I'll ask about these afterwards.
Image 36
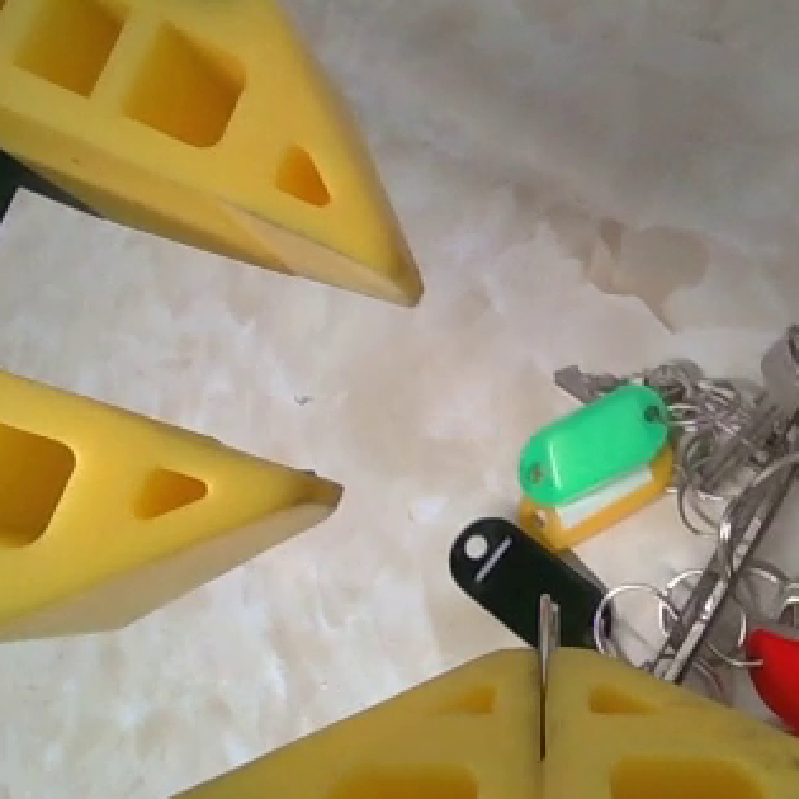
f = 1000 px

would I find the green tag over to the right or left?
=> right
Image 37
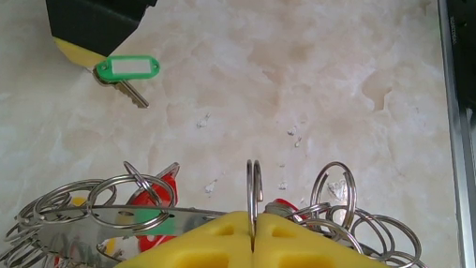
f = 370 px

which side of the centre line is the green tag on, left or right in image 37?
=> left
